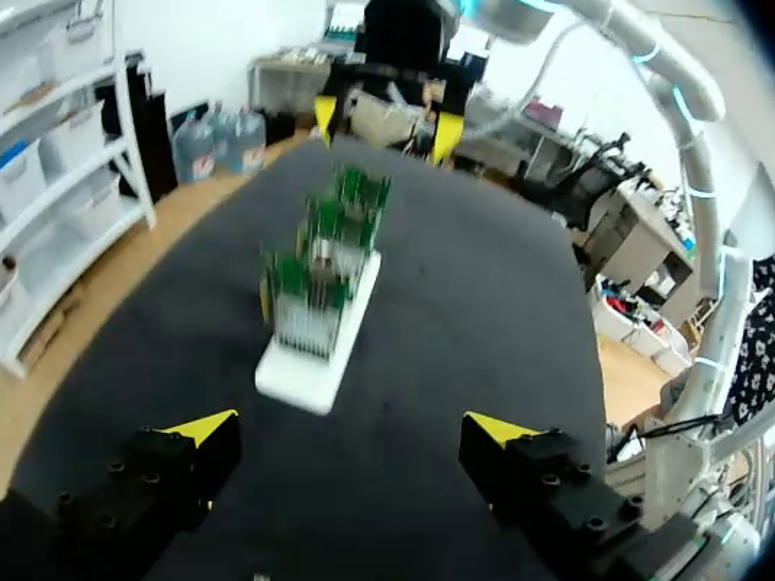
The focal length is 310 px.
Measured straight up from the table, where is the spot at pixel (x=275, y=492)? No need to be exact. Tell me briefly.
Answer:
It's 0.00 m up.
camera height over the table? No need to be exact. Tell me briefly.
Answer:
It's 0.29 m up.
